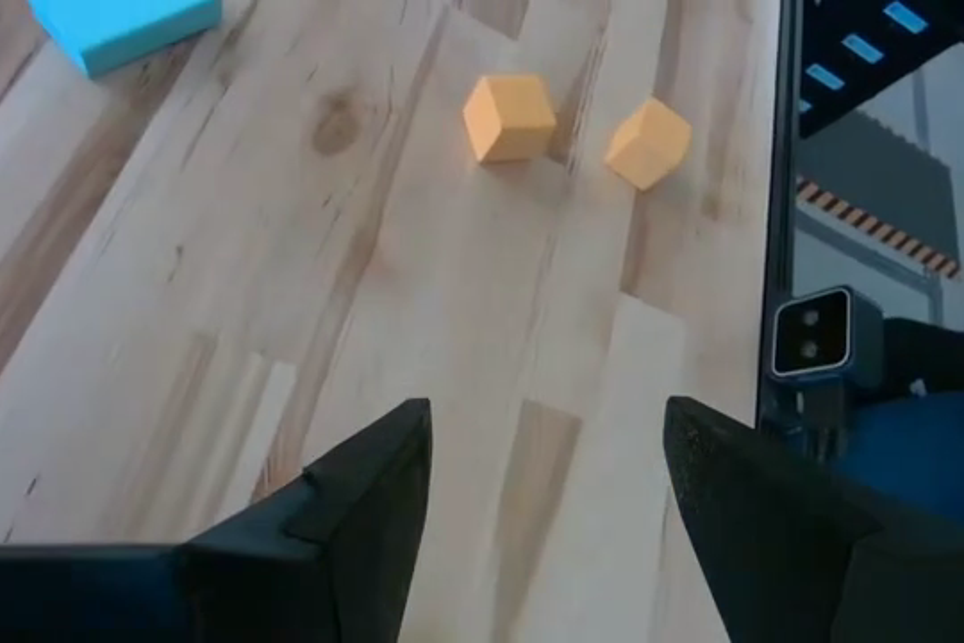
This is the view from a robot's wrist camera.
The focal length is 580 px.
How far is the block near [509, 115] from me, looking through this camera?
10.3 inches

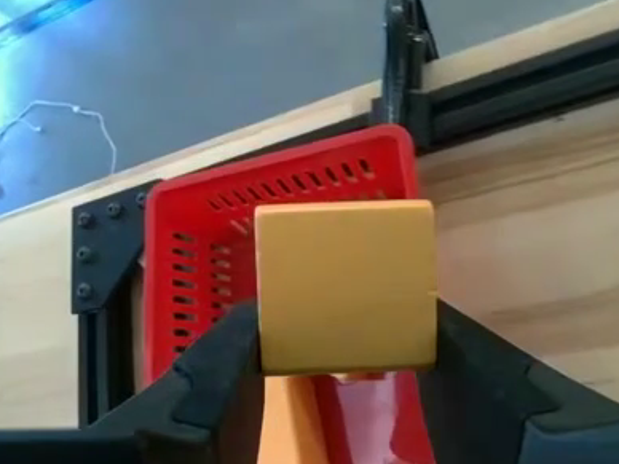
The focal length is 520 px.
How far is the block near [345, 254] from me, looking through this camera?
3.5 inches

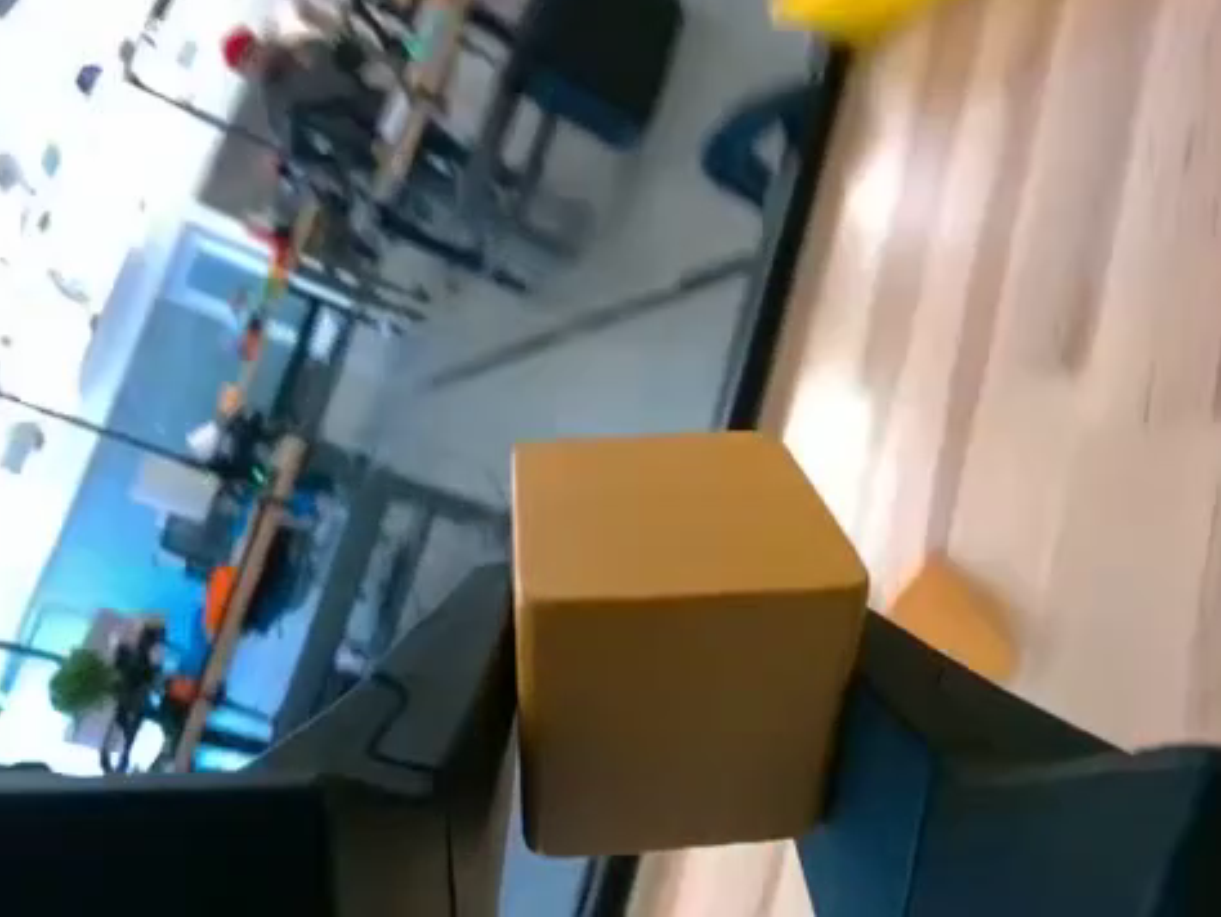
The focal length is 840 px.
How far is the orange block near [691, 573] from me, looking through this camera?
2.8 inches

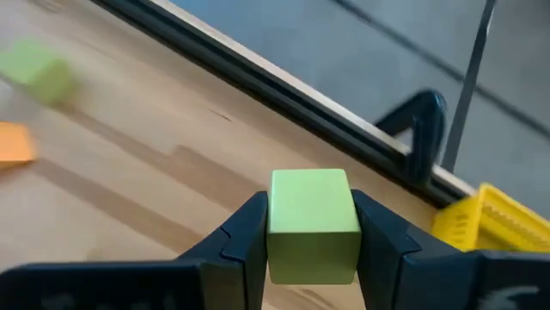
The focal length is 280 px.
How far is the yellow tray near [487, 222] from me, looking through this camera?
9.6 inches

